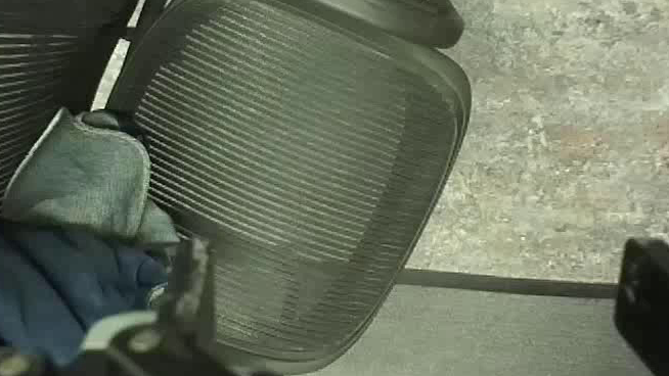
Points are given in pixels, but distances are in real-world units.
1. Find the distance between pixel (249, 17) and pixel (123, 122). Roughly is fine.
about 21 cm
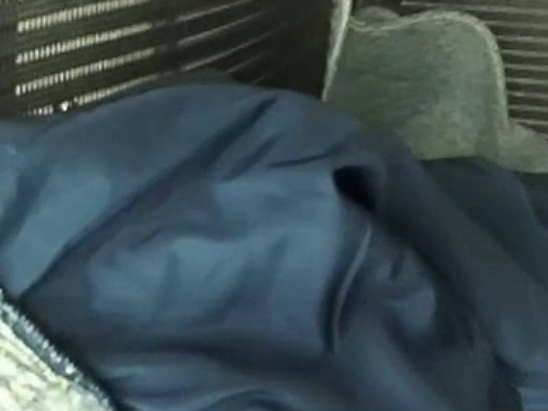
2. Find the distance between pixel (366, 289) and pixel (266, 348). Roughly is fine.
about 4 cm
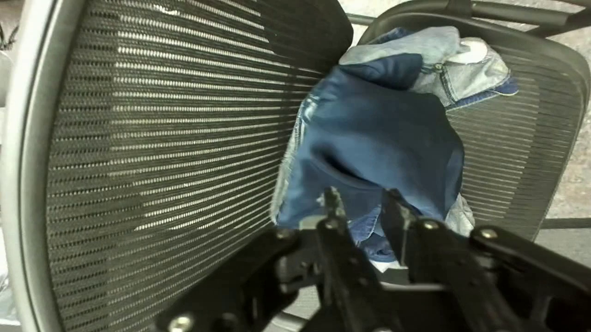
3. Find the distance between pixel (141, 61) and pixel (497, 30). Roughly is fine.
about 53 cm
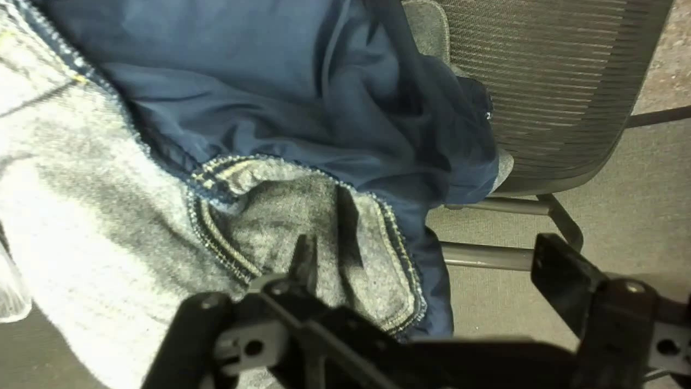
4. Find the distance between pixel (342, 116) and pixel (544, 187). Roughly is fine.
about 61 cm
